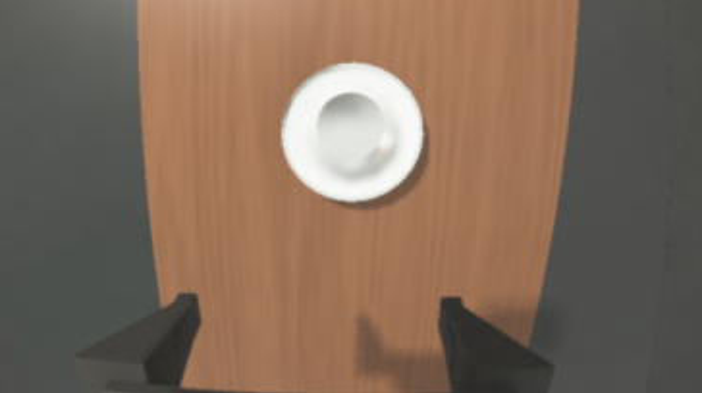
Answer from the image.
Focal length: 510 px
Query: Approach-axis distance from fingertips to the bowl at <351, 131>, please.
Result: 9.7 in
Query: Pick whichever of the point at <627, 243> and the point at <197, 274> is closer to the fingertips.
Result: the point at <197, 274>
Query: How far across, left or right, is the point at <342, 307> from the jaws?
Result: right 0.3 in
